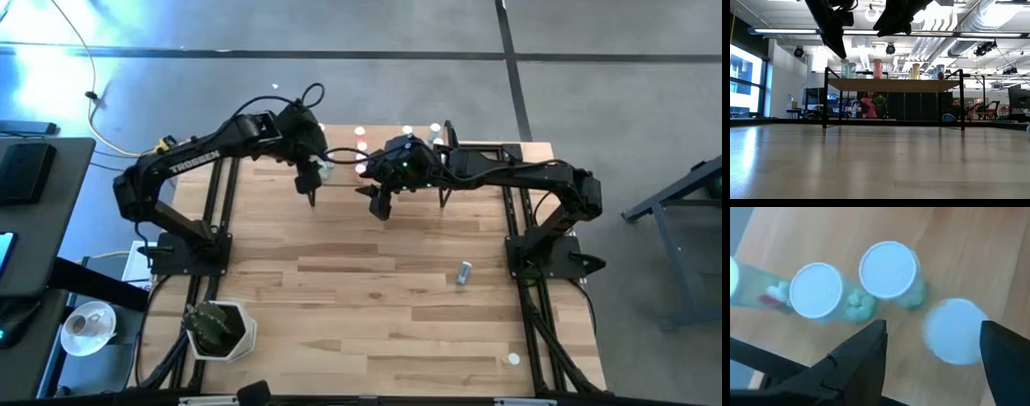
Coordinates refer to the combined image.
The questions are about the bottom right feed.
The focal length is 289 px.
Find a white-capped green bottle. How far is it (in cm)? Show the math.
Position in the image: (953, 331)
Endpoints: (949, 363), (958, 298)
Span in pixels = √((958 - 949)² + (363 - 298)²) = 66 px
Physical span ≈ 2.7 cm
Distance from the camera = focal length × physical span / span in pixels = 289 × 2.7 / 66 = 11.8 cm
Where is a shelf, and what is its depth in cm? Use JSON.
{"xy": [977, 251], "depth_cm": 18.5}
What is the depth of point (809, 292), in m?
0.133
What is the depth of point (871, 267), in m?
0.130
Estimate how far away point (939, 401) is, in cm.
17.2
